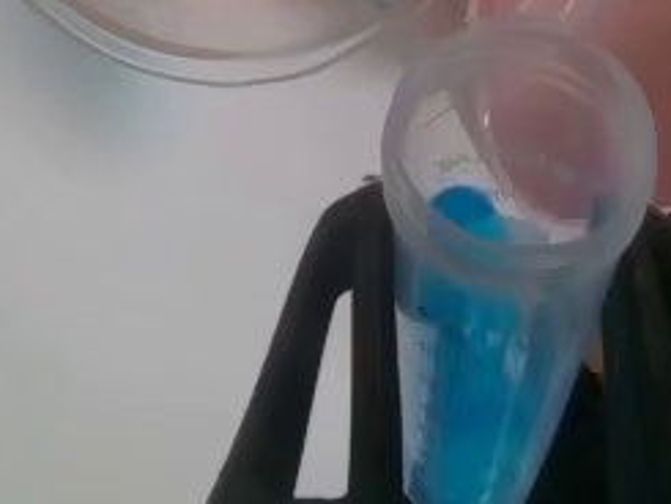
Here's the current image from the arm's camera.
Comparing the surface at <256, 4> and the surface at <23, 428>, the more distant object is the surface at <23, 428>.
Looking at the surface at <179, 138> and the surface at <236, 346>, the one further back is the surface at <236, 346>.
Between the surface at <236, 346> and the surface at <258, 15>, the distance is 115 mm.
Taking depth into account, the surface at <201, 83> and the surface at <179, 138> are 22 mm apart.
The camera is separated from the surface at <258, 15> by 240 mm.
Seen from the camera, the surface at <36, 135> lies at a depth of 229 mm.
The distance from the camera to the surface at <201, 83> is 233 mm.
